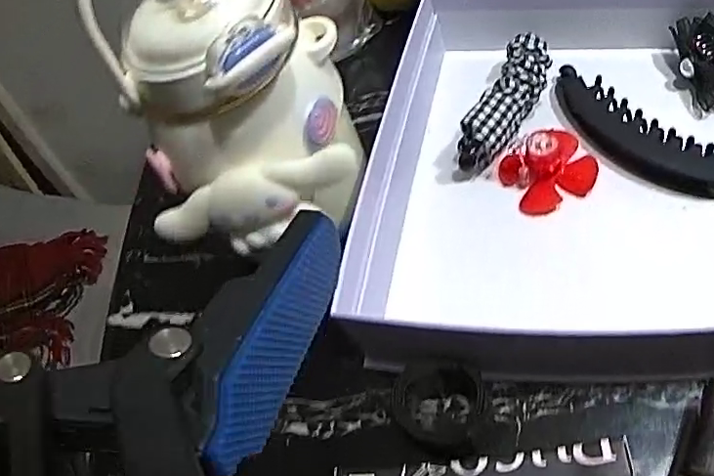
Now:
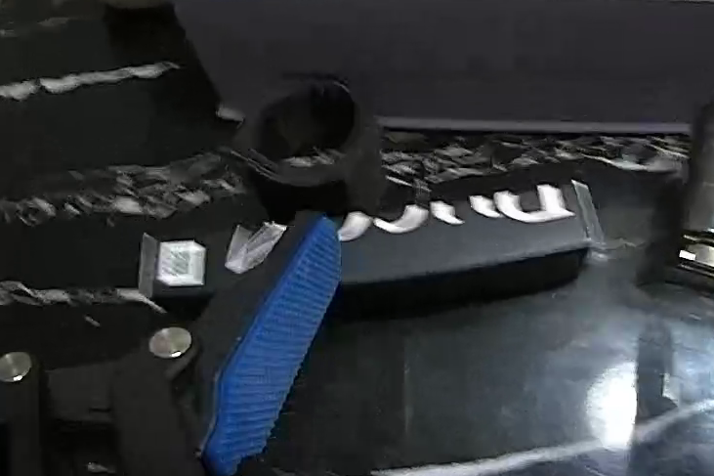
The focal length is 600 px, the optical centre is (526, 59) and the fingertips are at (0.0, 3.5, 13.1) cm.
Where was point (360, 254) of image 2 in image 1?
out of view
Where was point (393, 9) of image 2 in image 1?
[501, 335]
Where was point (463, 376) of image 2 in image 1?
out of view
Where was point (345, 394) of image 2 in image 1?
out of view
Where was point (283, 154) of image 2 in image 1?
[421, 398]
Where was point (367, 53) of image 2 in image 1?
[479, 351]
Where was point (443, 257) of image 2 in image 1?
out of view
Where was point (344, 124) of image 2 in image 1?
[463, 386]
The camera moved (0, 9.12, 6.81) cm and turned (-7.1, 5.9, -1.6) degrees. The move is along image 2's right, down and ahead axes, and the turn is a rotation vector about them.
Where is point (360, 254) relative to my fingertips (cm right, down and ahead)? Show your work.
In image 1: out of view, so can't triangulate
Depth ≈ 13.6 cm
Right of the camera ≈ -4.0 cm
Down from the camera ≈ 4.7 cm
From the fingertips = (right, down, depth) − fingertips = (-4.0, 4.7, 13.6) − (0.0, 3.5, 13.1) = (-4.0, 1.2, 0.5) cm
Would closing now pinch that exact spot? maybe
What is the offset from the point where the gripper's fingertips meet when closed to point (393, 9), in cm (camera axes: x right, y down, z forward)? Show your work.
In image 1: (501, 335)
Lens distortion: too large to triangulate
Depth ≈ 15.4 cm
Right of the camera = (x − centre x) × depth / focal length = (393 − 526) × 15.4 / 600 = -3.4 cm
Down from the camera = (y − centre y) × depth / focal length = (9 − 59) × 15.4 / 600 = -1.3 cm
From the fingertips = (right, down, depth) − fingertips = (-3.4, -1.3, 15.4) − (0.0, 3.5, 13.1) = (-3.4, -4.8, 2.3) cm
Would closing now pinch that exact spot? no
